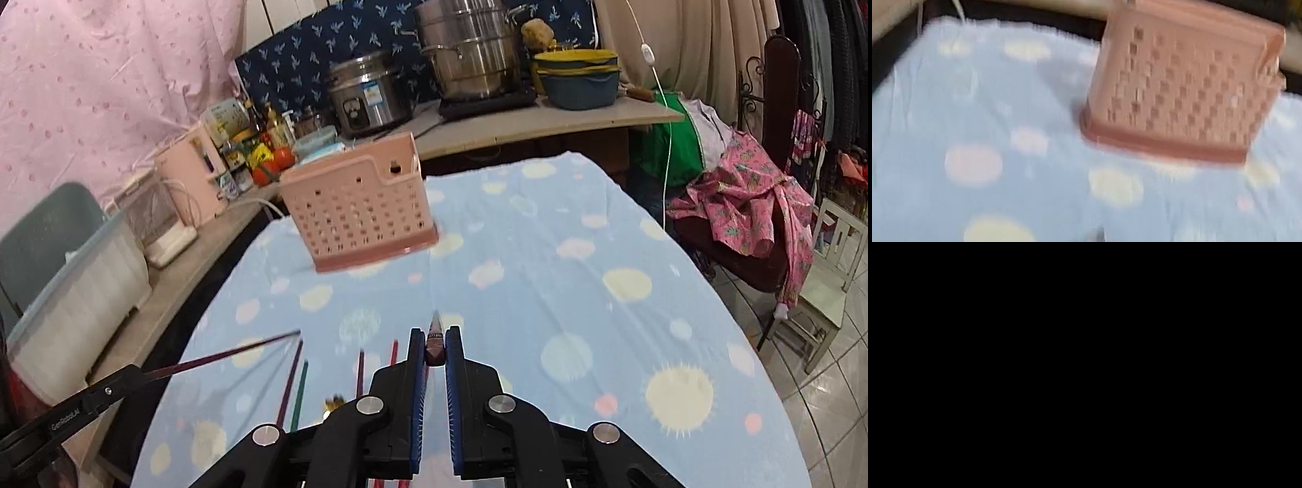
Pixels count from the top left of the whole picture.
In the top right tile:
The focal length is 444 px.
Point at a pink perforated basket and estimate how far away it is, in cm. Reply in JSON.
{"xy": [1179, 86], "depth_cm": 39.7}
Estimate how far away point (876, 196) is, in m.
0.309
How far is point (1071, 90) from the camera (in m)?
0.497
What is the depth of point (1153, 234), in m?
0.351
